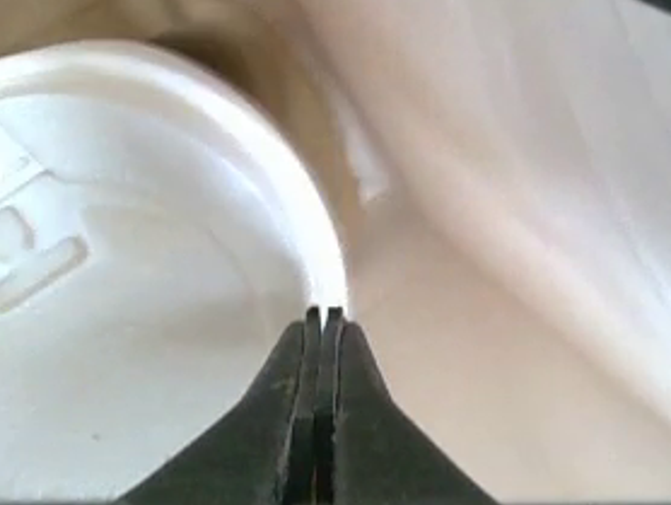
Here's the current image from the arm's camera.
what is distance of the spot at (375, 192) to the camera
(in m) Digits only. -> 0.346
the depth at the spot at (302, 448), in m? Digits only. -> 0.095
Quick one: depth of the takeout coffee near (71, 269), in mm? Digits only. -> 177
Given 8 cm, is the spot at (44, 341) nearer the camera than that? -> No.
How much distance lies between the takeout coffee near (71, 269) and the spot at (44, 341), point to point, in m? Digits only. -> 0.014
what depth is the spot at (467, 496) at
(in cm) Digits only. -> 8.4
